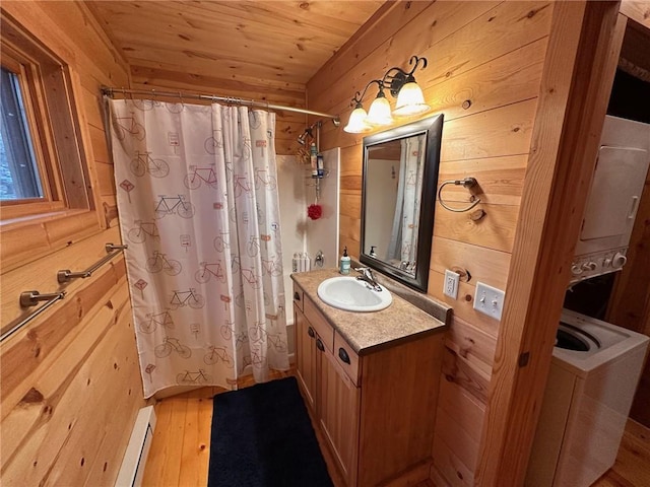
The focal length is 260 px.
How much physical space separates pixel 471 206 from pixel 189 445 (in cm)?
197

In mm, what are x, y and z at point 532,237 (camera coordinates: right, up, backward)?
(633, 17, -800)

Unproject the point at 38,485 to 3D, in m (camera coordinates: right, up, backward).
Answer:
(-0.76, -0.64, -0.69)

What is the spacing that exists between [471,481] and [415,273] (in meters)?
0.89

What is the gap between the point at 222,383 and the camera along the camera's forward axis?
191 cm

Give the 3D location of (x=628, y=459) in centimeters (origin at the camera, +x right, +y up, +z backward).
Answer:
(164, -117, -142)

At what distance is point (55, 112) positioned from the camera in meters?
1.03

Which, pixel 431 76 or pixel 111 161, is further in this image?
pixel 111 161

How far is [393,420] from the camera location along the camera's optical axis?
45.2 inches

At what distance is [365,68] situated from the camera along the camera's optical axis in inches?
62.0

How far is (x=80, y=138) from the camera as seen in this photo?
3.58 feet

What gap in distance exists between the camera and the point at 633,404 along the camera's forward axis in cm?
162

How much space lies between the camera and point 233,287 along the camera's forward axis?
73.7 inches

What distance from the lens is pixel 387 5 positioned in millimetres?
1348

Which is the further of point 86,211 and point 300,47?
point 300,47

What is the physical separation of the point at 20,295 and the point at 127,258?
1002 mm

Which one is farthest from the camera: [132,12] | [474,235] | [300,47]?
[300,47]

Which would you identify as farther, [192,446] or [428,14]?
[192,446]

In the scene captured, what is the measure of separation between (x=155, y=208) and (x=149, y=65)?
1.12m

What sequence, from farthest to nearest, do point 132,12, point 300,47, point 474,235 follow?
point 300,47, point 132,12, point 474,235

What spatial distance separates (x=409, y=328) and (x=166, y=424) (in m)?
1.69

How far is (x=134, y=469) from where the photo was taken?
1269mm

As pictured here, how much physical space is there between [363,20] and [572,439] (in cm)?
227
